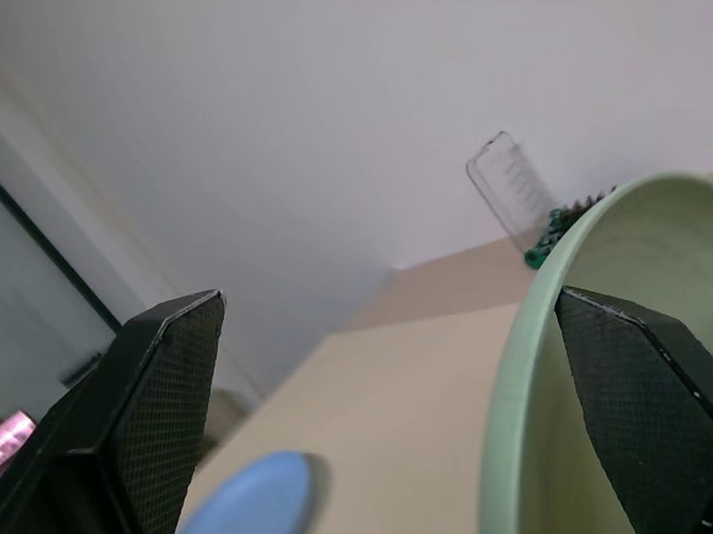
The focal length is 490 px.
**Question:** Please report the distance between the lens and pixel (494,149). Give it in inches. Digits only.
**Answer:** 25

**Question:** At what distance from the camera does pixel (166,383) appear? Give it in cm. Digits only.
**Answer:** 7

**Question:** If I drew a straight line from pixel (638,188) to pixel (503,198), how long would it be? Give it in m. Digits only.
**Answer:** 0.52

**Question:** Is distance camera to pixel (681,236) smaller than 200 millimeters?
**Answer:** yes

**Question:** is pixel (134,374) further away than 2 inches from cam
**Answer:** yes

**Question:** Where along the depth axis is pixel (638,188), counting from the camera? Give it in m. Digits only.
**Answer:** 0.14

